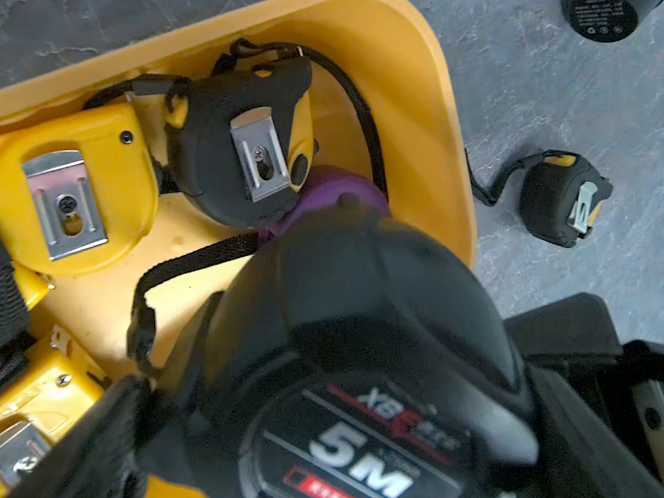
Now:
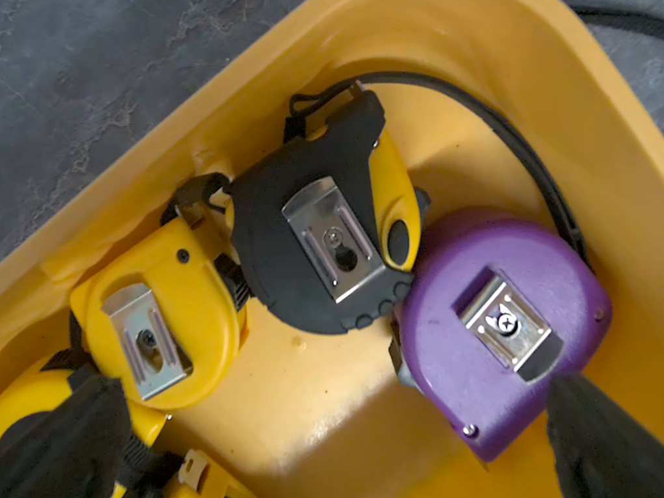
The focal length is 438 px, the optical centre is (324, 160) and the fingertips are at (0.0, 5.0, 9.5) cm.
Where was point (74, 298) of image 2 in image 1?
out of view
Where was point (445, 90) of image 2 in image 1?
[338, 76]
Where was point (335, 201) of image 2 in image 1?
[268, 127]
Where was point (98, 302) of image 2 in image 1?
[15, 161]
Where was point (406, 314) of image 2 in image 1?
[284, 225]
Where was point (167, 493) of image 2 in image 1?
[35, 358]
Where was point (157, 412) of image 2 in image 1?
[43, 279]
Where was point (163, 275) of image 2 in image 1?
[100, 149]
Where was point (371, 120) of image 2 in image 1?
[304, 79]
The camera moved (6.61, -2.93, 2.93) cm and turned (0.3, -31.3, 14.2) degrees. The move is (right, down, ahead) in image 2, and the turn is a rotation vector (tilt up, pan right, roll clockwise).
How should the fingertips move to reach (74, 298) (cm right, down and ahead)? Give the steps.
Match in image 1: out of view, so can't triangulate
Depth by eye ≈ 15.4 cm
Right of the camera ≈ -8.8 cm
Down from the camera ≈ 4.6 cm
Offset = (right, down, depth) - fingertips = (-8.8, 4.6, 15.4) - (0.0, 5.0, 9.5) = (-8.8, -0.4, 5.9) cm
If I closed now, would that point be between the fingertips? no
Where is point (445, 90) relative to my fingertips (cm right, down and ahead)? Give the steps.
Match in image 1: (338, 76)
Lens distortion: small
Corrected for the turn = (338, 76) rotated by (-0.3, 31.3, -14.2) degrees = (579, 29)
Parallax in x = 579 - 445 = 134 px
Pixels from centre = 579 - 324 = 255 px
Depth = (focal length × move right - pixels from centre × move ahead) / parallax = (438 × 6.61 - 255 × 2.93) / 134 = (2895.18 - 747.15) / 134 = 2148.03 / 134 = 16.0 cm
Right of the camera ≈ 4.4 cm
Down from the camera ≈ -2.4 cm
Offset = (right, down, depth) - fingertips = (4.4, -2.4, 16.0) - (0.0, 5.0, 9.5) = (4.4, -7.4, 6.5) cm
If I closed now, would that point be between the fingertips? no
